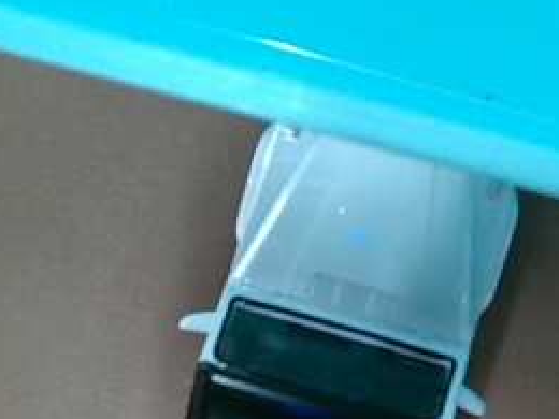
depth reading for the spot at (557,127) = 17.2 cm
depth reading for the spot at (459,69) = 17.5 cm
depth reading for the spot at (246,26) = 18.1 cm
